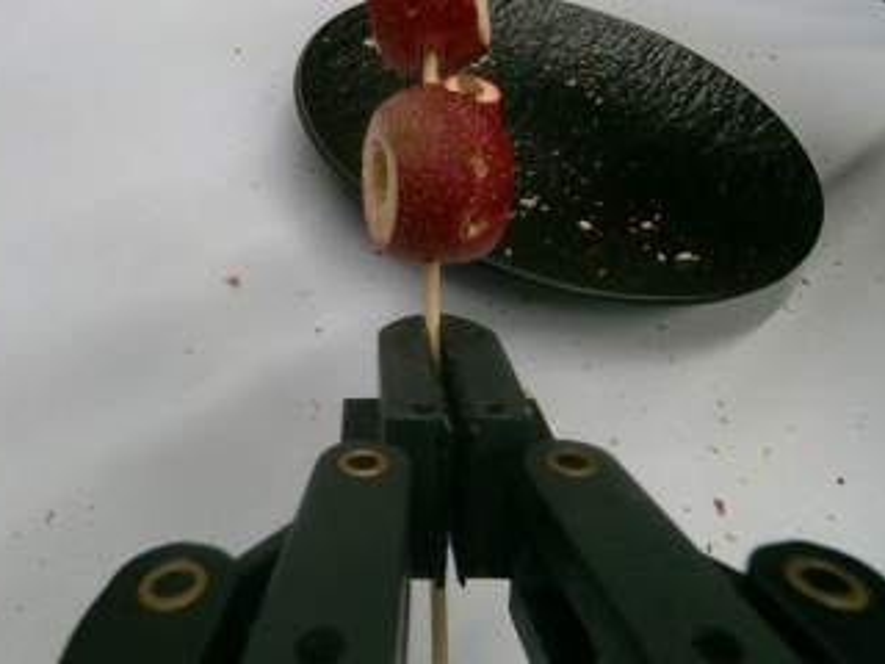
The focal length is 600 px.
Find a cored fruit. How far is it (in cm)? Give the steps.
Pixel: (438, 153)
Edge pixels: (438, 87), (438, 261)
Apparent size = 261 - 87 = 174 px
Physical size: about 2.4 cm
Depth = focal length * physical size / apparent size = 600 * 2.4 / 174 = 8.3 cm
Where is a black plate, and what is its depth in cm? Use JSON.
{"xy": [670, 197], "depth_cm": 23.2}
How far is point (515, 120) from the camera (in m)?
0.256
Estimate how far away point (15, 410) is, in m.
0.153
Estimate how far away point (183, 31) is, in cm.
28.1
